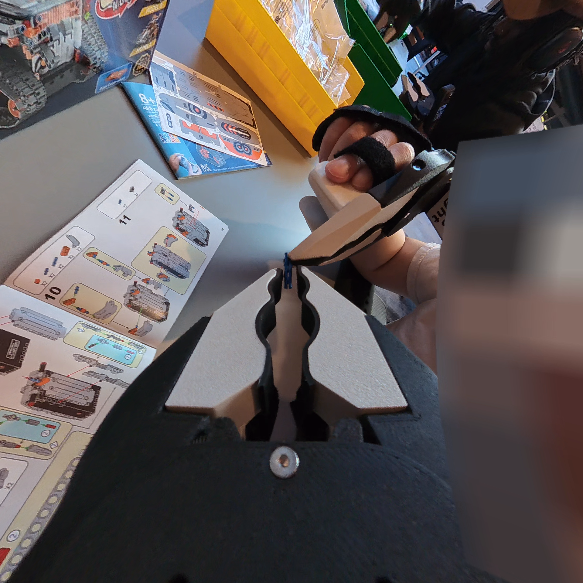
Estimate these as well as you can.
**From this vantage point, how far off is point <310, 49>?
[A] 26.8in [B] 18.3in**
B

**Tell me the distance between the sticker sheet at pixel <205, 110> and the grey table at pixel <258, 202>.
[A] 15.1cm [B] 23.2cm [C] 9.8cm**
A

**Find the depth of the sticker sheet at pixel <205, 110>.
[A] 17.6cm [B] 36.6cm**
B

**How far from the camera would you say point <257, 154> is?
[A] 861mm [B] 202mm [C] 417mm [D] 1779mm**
C

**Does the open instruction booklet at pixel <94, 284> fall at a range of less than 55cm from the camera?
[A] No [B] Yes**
B

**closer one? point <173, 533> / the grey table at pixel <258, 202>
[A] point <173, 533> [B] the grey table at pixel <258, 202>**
A

